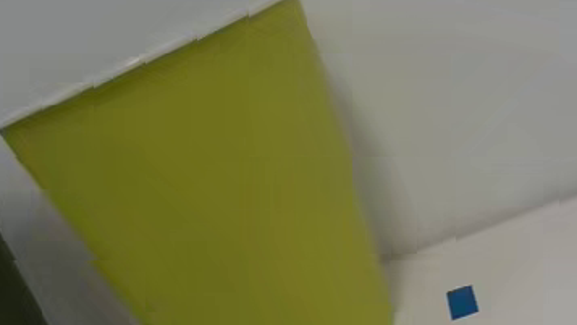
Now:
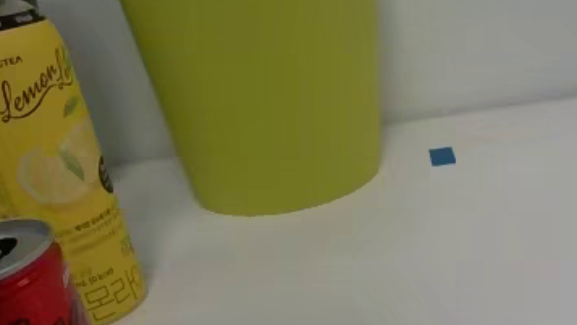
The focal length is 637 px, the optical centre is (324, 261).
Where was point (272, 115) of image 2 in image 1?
[251, 321]
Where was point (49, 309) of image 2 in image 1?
out of view
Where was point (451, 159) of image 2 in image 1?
[471, 305]
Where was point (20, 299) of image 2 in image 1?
out of view
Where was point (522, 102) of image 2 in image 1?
[547, 201]
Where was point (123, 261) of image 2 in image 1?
out of view
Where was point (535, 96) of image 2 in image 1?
[561, 192]
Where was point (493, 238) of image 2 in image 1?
out of view
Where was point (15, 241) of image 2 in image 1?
out of view
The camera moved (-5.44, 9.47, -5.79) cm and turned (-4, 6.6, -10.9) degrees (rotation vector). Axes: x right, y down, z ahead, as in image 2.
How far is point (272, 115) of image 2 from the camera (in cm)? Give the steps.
In image 1: (251, 321)
Lens distortion: small
Corrected for the turn = (251, 321) rotated by (4, -6.6, 10.9) degrees = (170, 255)
Disparity in y = 255 - 115 = 140 px
Pixels from centre = 255 - 261 = -6 px
Depth = (focal length * move down - pixels from centre * move ahead) / disparity = (637 * 9.47 - (-6) * (-5.79)) / 140 = (6032.39 - 34.74) / 140 = 5997.65 / 140 = 42.8 cm
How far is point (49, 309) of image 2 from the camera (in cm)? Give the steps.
In image 1: out of view, so can't triangulate
Depth ~ 21.3 cm
